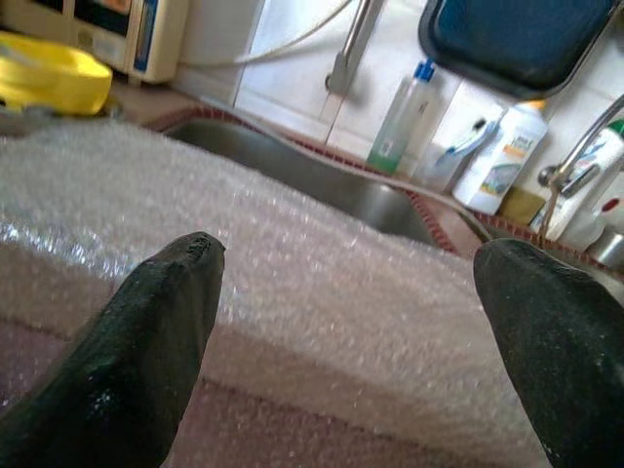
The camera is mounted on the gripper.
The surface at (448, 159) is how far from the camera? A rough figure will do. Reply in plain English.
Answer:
Depth: 721 mm.
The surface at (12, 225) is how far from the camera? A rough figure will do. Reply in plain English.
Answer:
Depth: 232 mm.
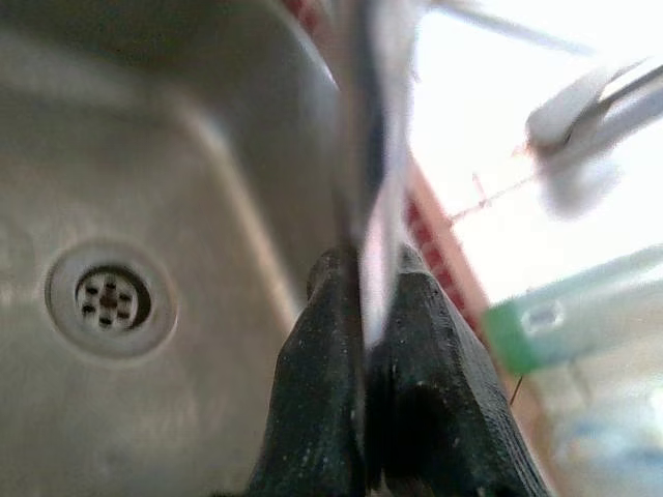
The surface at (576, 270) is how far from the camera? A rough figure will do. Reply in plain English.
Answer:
Depth: 345 mm.
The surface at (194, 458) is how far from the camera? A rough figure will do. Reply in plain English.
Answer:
Depth: 282 mm.
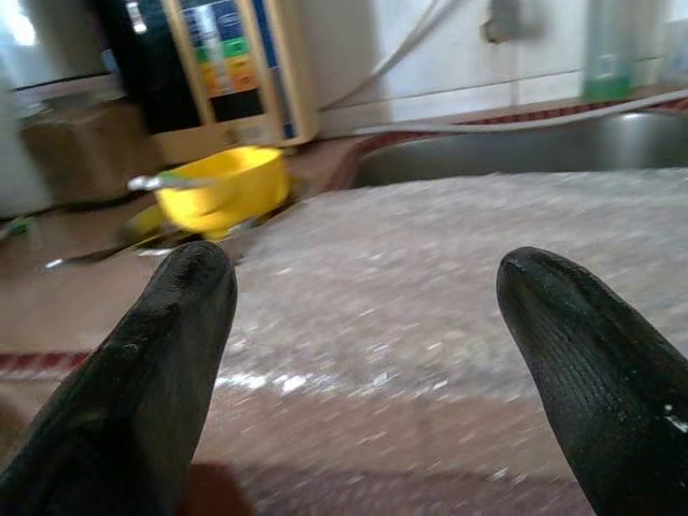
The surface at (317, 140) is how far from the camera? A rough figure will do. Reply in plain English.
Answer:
Depth: 672 mm.
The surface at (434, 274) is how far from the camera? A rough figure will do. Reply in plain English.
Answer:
Depth: 235 mm.
